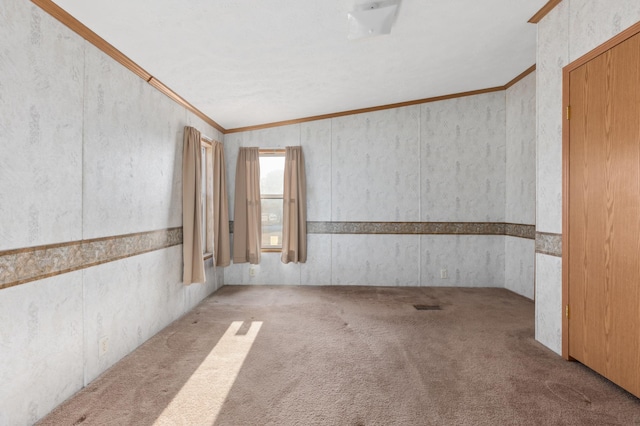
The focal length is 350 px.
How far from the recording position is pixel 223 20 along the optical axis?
8.20 ft

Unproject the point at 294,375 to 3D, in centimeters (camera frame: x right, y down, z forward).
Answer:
(-18, 117, 252)

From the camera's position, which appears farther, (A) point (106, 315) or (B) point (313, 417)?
(A) point (106, 315)

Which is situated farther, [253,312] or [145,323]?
[253,312]

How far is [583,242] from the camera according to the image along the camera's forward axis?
8.46 feet

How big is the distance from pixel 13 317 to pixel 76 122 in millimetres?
1247

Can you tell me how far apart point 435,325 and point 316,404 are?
189 cm

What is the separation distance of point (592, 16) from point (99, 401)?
4226mm

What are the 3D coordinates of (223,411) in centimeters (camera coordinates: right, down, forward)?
(-57, 118, 208)

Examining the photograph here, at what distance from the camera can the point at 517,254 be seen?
4883 millimetres

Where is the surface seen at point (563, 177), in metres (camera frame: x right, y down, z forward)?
(1.95, -0.28, 2.79)

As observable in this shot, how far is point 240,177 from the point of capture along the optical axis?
5.36 m

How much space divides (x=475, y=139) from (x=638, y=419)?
402 cm

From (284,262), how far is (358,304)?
1.41m

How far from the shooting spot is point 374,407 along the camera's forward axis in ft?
6.92

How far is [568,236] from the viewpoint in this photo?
2.73m

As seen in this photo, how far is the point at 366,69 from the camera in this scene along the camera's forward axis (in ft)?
12.4

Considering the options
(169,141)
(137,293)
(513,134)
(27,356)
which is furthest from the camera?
(513,134)

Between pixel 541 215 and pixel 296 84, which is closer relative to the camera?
pixel 541 215

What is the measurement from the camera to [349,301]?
4520mm

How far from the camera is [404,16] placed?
2.80 m

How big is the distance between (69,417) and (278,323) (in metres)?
1.93

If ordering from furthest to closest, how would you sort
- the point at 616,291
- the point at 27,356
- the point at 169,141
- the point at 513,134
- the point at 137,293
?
the point at 513,134 → the point at 169,141 → the point at 137,293 → the point at 616,291 → the point at 27,356
